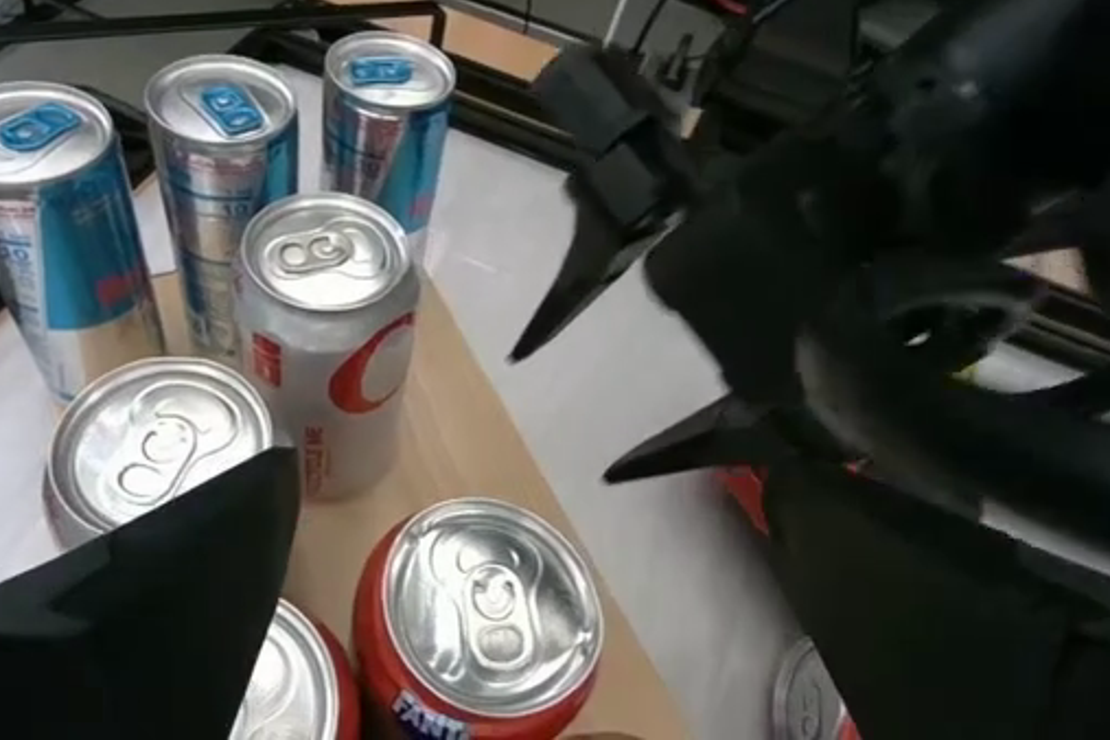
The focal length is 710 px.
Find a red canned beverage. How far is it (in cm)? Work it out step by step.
Pixel: (480, 618)
Edges: (355, 619), (600, 619)
Apparent size = 600 - 355 = 245 px
Actual size ~ 6.0 cm
Depth = focal length * actual size / apparent size = 710 * 6.0 / 245 = 17.4 cm
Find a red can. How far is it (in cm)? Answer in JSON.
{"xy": [301, 697], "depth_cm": 15.1}
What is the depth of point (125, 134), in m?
0.459
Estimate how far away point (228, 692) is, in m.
0.083
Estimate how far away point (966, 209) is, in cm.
16.1
